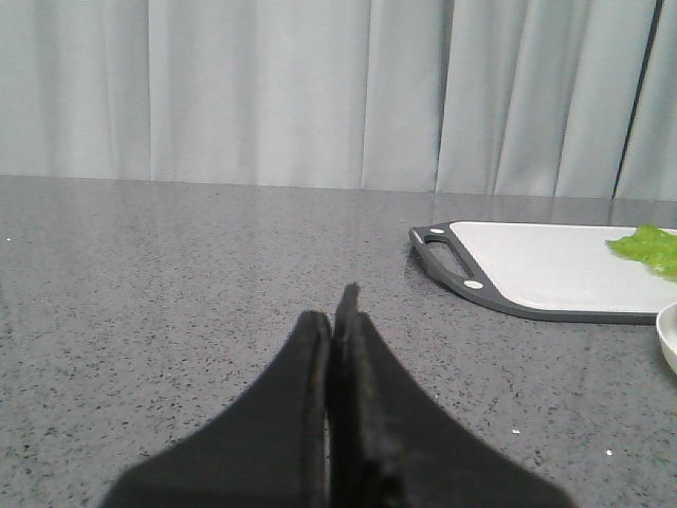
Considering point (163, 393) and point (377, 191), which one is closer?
point (163, 393)

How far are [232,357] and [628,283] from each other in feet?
1.145

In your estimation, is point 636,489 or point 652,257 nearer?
point 636,489

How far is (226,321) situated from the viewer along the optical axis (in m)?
0.368

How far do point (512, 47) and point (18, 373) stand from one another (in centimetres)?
71.1

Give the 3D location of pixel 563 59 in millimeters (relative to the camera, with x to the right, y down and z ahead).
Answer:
(324, -247, 758)

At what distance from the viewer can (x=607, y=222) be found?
67.5cm

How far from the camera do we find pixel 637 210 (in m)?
0.745

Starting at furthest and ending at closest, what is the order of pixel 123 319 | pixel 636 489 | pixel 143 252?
1. pixel 143 252
2. pixel 123 319
3. pixel 636 489

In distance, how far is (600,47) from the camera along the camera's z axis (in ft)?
2.456

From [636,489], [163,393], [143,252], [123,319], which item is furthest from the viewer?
[143,252]

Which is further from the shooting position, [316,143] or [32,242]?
[316,143]

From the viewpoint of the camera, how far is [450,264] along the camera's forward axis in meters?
0.500

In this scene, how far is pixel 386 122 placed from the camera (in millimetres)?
773

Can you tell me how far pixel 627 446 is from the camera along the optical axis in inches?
10.22

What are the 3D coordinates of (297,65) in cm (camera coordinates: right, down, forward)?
(-6.0, -23.6, 74.4)

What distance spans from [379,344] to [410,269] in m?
0.382

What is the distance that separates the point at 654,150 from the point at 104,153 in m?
0.832

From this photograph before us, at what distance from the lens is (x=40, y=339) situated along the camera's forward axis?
1.100 feet

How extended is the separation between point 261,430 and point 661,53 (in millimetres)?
880

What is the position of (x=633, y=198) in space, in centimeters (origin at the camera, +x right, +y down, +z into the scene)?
(46.1, -5.0, 82.2)

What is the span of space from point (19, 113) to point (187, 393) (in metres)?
0.652

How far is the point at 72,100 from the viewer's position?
749mm
